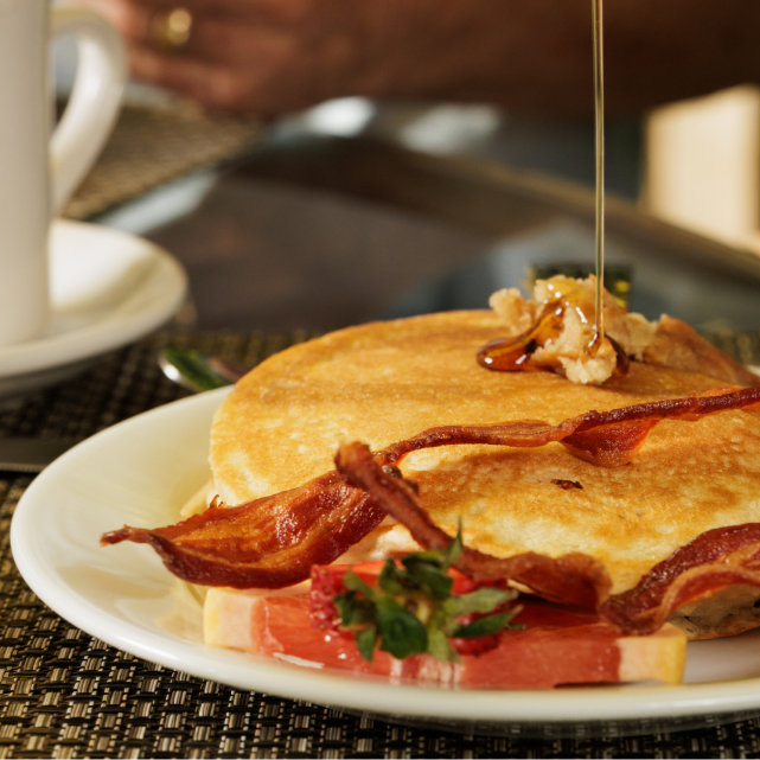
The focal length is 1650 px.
closer: the white saucer or the fruit garnish at (412, 606) ... fruit garnish
closer: the spot at pixel (133, 221) or the pancake at (548, 478) ... pancake at (548, 478)
closer: the spot at pixel (630, 569) or the spot at pixel (274, 241) ... spot at pixel (630, 569)
the spot at pixel (624, 585) z-depth (m) ... 0.295
measured distance the white saucer at (78, 321) to the pancake at (548, 478) (m) ... 0.217
real distance the fruit garnish at (412, 606) to the spot at pixel (133, 221) (m) ... 0.343
distance between the spot at pixel (630, 569) and the spot at pixel (274, 241) (m) ... 0.300
